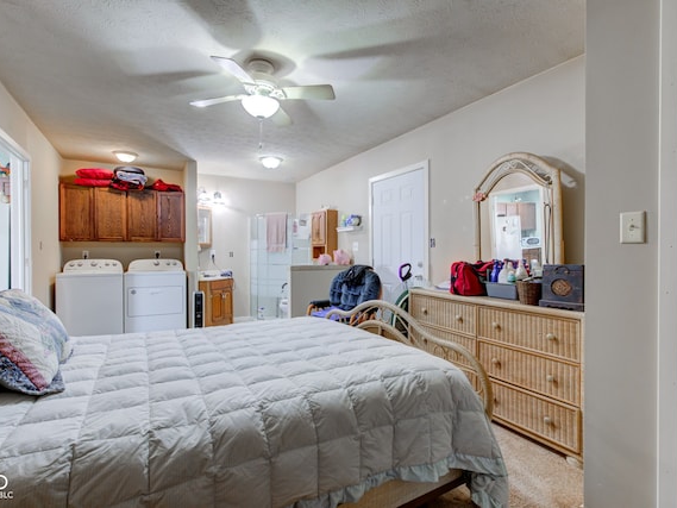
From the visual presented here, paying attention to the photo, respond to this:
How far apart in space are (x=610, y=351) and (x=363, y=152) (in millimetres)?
3793

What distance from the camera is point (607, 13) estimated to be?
132 cm

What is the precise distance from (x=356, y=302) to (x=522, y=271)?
5.41 feet

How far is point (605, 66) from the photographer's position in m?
1.34

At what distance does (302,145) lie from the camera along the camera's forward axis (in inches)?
169

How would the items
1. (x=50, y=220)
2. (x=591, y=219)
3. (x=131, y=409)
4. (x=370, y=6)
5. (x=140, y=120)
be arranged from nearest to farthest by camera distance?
(x=131, y=409)
(x=591, y=219)
(x=370, y=6)
(x=140, y=120)
(x=50, y=220)

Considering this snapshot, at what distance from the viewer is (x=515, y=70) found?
2.52 metres

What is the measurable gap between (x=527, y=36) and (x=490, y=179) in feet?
3.44

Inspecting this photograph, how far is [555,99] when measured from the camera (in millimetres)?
2486

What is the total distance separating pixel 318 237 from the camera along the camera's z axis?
5.47 metres

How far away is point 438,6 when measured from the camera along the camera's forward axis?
184cm

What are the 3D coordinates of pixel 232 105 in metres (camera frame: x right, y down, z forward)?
(-0.94, -1.32, 3.10)

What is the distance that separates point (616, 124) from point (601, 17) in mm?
427

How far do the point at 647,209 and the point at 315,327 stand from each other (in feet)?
5.62

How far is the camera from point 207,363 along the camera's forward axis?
1.54 meters

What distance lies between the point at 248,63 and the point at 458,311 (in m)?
2.32

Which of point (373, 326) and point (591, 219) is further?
point (373, 326)

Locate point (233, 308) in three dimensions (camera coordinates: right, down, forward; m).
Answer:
(-1.81, 0.94, 6.02)

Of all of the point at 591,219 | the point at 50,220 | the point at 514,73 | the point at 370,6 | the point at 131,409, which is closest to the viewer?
the point at 131,409

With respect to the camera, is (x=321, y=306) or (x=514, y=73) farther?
(x=321, y=306)

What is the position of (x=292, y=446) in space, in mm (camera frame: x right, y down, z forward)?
(-146, 607, 1100)

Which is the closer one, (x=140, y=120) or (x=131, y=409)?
(x=131, y=409)

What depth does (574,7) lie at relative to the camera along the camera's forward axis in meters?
1.86
